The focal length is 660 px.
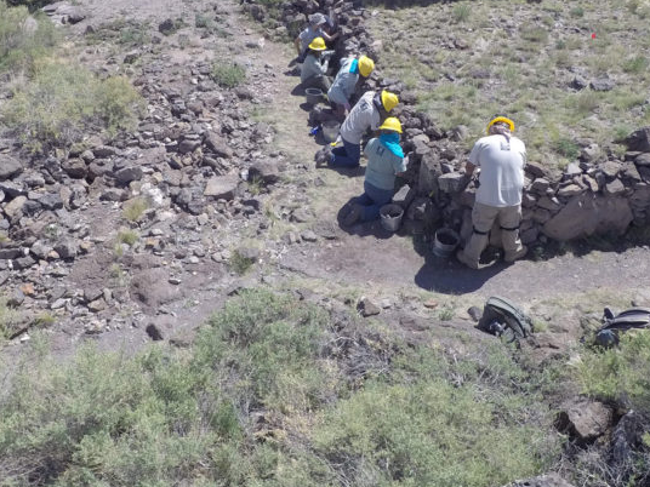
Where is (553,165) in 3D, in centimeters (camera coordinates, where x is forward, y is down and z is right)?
(757, -91, 261)

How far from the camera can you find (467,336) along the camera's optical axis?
5946mm

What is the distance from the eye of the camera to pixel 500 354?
18.1 feet

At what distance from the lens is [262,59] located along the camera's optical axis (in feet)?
35.6

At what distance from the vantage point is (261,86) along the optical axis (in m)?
10.2

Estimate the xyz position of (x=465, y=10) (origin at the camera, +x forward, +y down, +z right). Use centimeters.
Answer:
(1156, -422, 253)

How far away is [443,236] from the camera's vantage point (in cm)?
742

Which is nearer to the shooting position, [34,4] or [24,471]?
[24,471]

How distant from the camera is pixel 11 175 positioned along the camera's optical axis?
7.92 metres

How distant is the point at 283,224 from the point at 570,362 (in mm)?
3398

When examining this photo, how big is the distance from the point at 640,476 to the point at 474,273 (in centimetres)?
305

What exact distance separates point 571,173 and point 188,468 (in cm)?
501

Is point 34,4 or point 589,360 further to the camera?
point 34,4

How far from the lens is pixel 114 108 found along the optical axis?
890 cm

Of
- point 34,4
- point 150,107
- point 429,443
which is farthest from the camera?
point 34,4

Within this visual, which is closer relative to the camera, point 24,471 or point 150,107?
point 24,471

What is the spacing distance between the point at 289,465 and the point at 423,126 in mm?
5199

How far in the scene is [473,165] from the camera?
7086mm

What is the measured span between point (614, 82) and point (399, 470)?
7.29 meters

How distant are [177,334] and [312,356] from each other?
4.47 ft

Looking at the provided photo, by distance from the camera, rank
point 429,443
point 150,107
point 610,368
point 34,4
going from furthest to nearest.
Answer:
point 34,4, point 150,107, point 610,368, point 429,443

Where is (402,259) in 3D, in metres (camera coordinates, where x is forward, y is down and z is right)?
(7.33, 0.16, 0.84)

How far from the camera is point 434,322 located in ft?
20.2
